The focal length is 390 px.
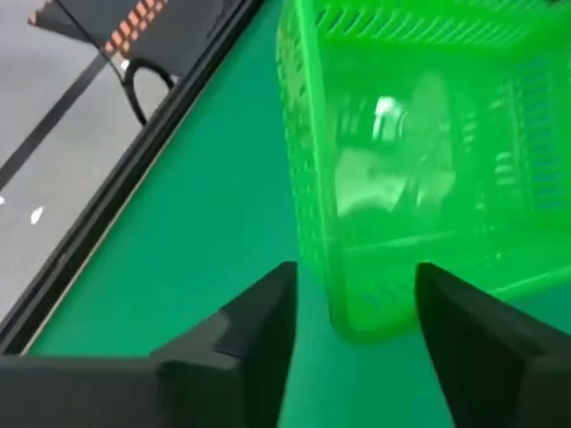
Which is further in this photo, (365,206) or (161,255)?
(161,255)

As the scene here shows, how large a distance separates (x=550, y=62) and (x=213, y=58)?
1.268 ft

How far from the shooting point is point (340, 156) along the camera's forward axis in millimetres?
154

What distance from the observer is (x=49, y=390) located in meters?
0.037

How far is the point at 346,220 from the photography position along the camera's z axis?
0.154 m

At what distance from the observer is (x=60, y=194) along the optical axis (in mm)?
1459

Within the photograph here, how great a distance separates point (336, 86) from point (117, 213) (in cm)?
32.1

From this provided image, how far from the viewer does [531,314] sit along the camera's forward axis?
0.992ft

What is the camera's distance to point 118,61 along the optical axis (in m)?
1.661

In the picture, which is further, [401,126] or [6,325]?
[6,325]

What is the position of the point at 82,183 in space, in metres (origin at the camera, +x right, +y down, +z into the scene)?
(-0.729, -0.109, 1.465)

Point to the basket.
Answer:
(364, 312)

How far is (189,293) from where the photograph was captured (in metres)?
0.353

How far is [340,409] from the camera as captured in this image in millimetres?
288

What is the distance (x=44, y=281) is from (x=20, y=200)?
1323 millimetres

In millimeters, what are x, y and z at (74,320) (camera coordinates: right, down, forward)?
(-186, 95, 359)

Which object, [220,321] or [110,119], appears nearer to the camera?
[220,321]

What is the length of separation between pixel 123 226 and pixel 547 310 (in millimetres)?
402
